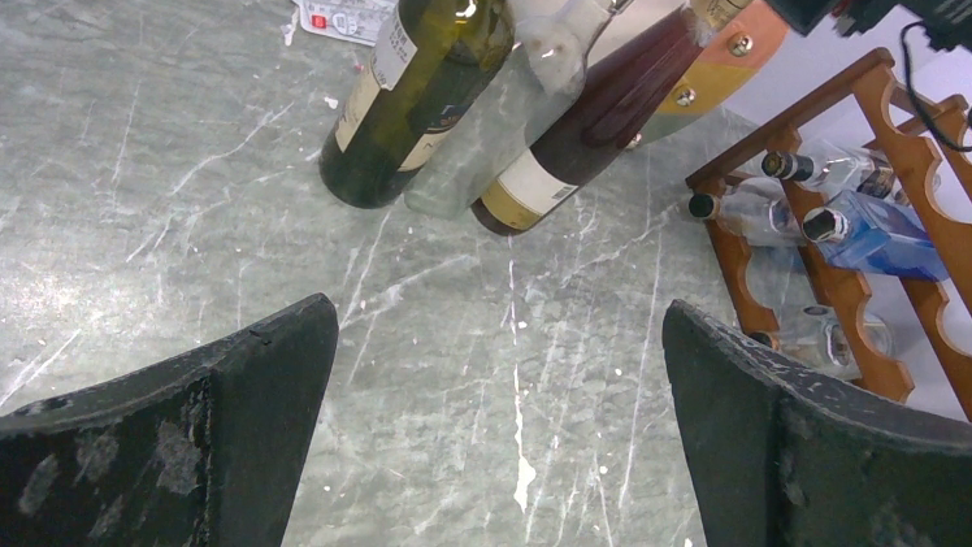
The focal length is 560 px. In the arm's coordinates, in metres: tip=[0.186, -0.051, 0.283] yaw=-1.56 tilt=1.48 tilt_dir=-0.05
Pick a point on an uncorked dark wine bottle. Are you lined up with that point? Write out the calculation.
Uncorked dark wine bottle: pixel (447, 33)
Spot straight below the gripper: (265, 468)
Gap right in the image ≈ 0.007 m
Gap up in the image ≈ 0.206 m
Image right, in the arm's axes = (cos(yaw), sin(yaw)) = (cos(-1.56), sin(-1.56)) = (0.011, -1.000)
Image up, in the arm's axes = (-sin(yaw), cos(yaw)) = (1.000, 0.011)
Move = gap right * image right + gap up * image up = 0.007 * (0.011, -1.000) + 0.206 * (1.000, 0.011) = (0.206, -0.005) m
New position = tip + move = (0.186, -0.051) + (0.206, -0.005) = (0.392, -0.056) m
Distance to move = sqrt(0.206^2 + (-0.005)^2) = 0.206 m
Lined up (within 0.02 m)? 0.206 >= 0.02, so no
